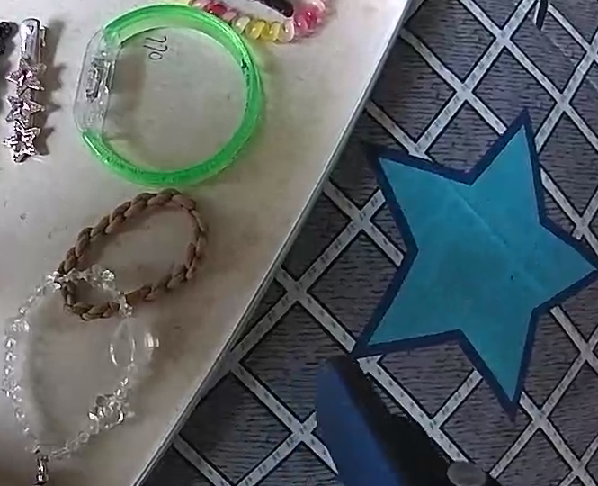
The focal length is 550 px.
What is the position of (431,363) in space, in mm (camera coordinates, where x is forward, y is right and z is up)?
(234, 59, -51)

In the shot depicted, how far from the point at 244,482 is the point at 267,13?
20.1 cm

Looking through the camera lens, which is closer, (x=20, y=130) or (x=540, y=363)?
(x=20, y=130)

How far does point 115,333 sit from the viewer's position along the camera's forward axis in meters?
0.21

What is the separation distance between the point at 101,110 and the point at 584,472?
0.948 ft

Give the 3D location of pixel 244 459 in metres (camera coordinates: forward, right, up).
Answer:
(0.221, -0.019, -0.091)

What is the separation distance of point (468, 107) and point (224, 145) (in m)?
0.12

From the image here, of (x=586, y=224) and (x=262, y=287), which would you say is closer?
(x=262, y=287)

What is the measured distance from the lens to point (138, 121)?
0.22 m

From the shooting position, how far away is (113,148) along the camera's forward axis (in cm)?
21.6

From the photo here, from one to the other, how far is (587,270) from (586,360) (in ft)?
0.14

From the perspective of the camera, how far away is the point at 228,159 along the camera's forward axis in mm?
212

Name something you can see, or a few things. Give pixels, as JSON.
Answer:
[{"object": "braided band", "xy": [141, 256]}, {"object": "bangle", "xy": [173, 108]}, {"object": "bead bracelet", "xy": [67, 373]}]

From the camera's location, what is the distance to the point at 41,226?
0.21 metres

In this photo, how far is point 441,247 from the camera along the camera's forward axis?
238mm

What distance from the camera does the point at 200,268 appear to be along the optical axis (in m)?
0.22

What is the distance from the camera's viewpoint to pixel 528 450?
0.781 feet

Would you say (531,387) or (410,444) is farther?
(531,387)
